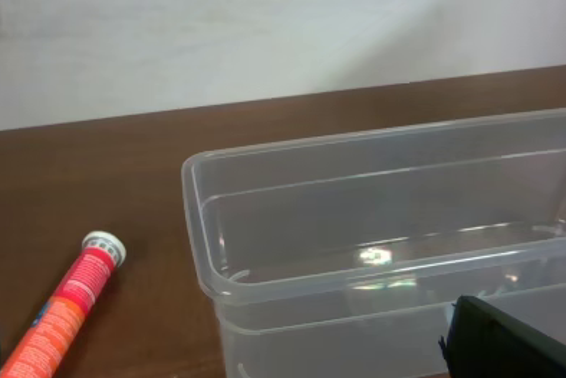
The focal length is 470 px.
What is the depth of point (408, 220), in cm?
36.6
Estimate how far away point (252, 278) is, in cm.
35.1
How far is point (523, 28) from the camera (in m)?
0.669
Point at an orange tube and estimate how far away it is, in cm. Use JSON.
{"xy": [61, 316], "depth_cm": 29.4}
